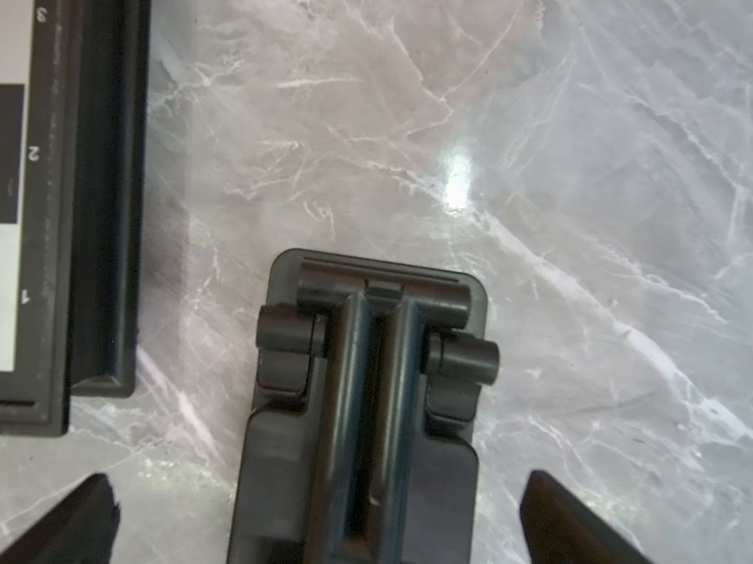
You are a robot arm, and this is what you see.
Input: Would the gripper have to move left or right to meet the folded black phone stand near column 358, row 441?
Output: Right, that's it.
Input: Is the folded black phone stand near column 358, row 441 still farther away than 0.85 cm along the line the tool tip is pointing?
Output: Yes
